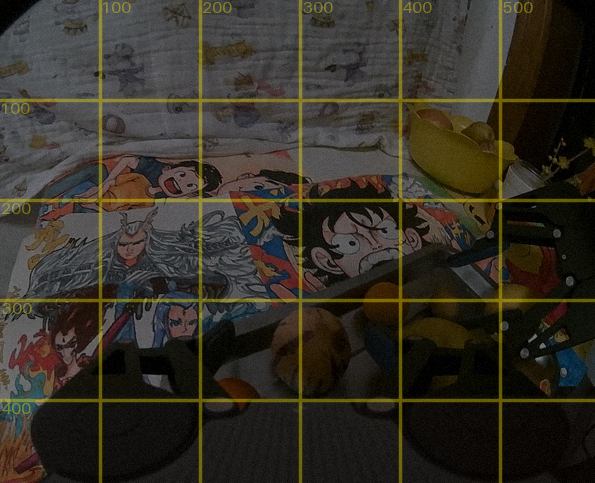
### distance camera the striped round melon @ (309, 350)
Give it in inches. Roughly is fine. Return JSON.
{"value_in": 6}

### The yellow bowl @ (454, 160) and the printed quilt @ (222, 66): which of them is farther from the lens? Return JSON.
{"value": "yellow bowl"}

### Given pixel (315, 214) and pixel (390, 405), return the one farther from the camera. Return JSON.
{"value": "pixel (315, 214)"}

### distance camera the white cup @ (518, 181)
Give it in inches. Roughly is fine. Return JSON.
{"value_in": 11}

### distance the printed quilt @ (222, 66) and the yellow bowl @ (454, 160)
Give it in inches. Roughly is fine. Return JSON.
{"value_in": 13}

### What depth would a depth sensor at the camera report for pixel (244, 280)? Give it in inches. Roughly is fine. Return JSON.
{"value_in": 9}

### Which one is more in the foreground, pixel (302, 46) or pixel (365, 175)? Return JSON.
{"value": "pixel (302, 46)"}

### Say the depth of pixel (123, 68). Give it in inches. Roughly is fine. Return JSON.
{"value_in": 8}

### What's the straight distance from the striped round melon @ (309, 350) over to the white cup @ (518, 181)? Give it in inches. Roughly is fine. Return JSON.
{"value_in": 14}

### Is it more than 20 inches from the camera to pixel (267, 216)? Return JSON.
{"value": false}

